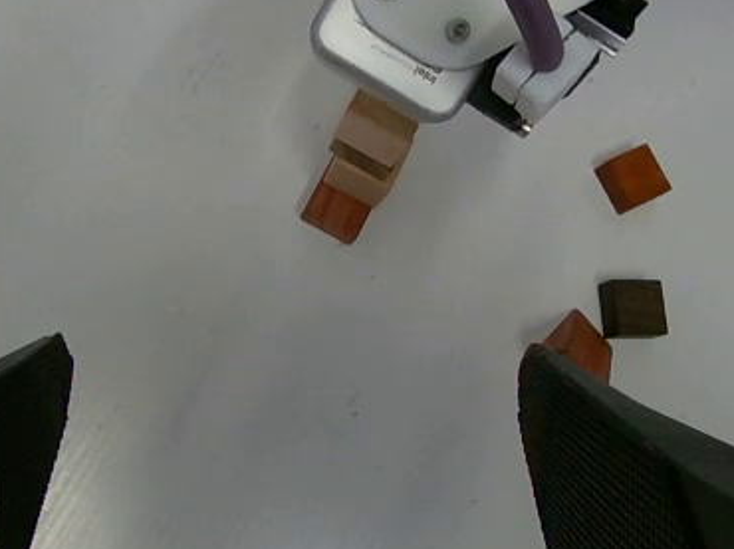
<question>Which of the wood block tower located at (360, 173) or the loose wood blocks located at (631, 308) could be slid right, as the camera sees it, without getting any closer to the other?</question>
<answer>the loose wood blocks</answer>
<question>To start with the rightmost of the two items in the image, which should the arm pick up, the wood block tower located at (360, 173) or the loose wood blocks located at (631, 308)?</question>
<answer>the loose wood blocks</answer>
